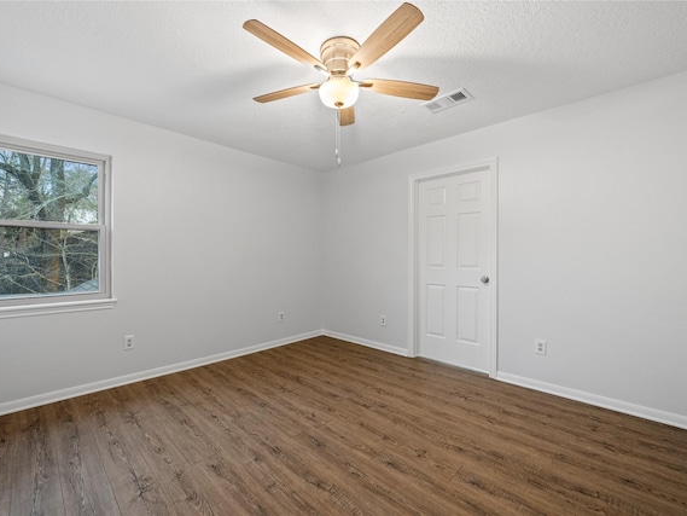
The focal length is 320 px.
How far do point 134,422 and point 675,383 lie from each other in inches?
152

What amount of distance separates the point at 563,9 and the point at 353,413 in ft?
9.20

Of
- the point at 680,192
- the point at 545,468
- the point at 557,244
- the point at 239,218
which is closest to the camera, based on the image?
the point at 545,468

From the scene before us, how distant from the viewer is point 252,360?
11.8 ft

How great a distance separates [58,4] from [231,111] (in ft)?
4.23

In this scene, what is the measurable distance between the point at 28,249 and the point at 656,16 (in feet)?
14.6

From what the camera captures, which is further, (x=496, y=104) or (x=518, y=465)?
(x=496, y=104)

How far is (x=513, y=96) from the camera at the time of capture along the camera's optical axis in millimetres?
2595

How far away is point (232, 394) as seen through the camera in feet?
8.97

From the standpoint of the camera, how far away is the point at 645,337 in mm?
2451

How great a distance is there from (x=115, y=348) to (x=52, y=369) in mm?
446

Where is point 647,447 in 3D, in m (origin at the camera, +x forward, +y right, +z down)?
(2.07, 1.89, 1.18)

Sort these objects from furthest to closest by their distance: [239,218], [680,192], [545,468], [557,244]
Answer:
[239,218] → [557,244] → [680,192] → [545,468]

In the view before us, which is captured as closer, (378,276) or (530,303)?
(530,303)

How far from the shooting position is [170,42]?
1862mm

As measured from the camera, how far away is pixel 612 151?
8.45 feet

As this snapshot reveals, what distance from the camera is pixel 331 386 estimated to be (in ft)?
9.68

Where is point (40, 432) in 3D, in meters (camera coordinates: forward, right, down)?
(2.08, -2.07, 1.19)

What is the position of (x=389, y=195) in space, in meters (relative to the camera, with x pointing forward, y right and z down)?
(4.02, 0.57, -0.79)

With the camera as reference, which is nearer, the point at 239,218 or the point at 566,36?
the point at 566,36

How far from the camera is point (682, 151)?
7.62 feet

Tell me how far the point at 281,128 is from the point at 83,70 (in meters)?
1.55

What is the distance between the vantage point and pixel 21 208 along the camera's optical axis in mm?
2431
